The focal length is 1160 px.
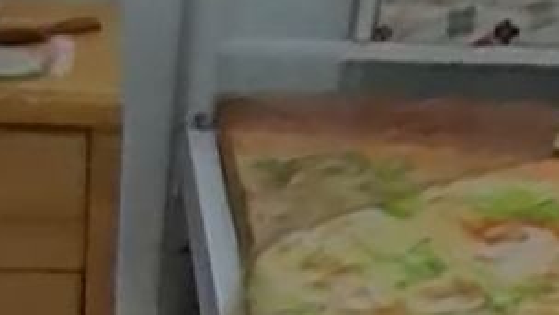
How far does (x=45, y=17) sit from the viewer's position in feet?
4.37

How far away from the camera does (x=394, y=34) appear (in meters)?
1.54

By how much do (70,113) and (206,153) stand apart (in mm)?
372

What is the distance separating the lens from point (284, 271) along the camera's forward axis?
1150 millimetres

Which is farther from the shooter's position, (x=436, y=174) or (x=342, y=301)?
(x=436, y=174)

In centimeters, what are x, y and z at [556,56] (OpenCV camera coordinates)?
(38.1, -13.9, 161.7)

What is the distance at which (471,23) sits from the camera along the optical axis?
1.55 meters

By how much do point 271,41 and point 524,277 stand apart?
533mm

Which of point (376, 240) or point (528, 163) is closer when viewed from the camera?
point (376, 240)

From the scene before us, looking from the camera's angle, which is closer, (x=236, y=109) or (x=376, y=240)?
(x=376, y=240)

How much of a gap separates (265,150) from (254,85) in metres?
0.09

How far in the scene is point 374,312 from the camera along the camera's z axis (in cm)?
110.6

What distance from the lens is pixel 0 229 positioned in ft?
4.28

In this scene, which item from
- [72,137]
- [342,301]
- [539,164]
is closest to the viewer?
[342,301]

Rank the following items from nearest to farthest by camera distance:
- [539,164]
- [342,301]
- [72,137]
[342,301]
[72,137]
[539,164]

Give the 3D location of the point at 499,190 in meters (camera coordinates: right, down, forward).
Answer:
(0.255, 0.039, 1.353)

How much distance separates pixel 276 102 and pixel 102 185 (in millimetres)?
317

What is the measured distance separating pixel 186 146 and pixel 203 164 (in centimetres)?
3.5

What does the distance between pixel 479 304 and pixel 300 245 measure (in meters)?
0.20

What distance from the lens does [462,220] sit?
1.28 metres

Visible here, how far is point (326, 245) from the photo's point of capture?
1.21 metres

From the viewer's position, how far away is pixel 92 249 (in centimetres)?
134.6

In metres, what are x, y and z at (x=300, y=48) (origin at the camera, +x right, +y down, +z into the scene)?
(0.028, -0.142, 1.527)
